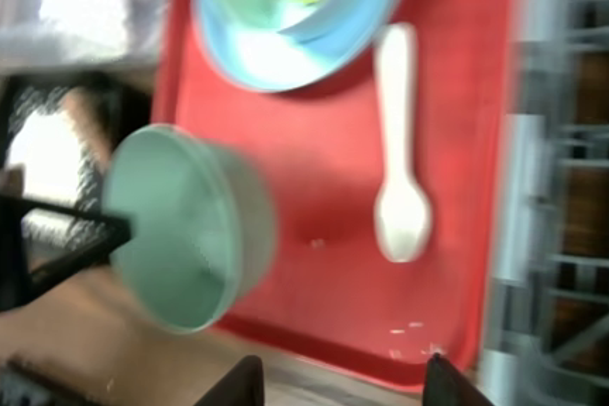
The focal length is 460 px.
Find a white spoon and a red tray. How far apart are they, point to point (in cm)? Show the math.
White spoon: pixel (402, 213), depth ≈ 29.6 cm
Red tray: pixel (363, 312), depth ≈ 31.5 cm
Difference across the image ≈ 7.2 cm
Depth difference = 31.5 - 29.6 = 1.9 cm
Distance = sqrt(difference across the image^2 + depth difference^2) = sqrt(7.2^2 + 1.9^2) = 7.4 cm
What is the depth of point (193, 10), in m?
0.404
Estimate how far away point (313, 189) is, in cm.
33.8
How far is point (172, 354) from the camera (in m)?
0.404
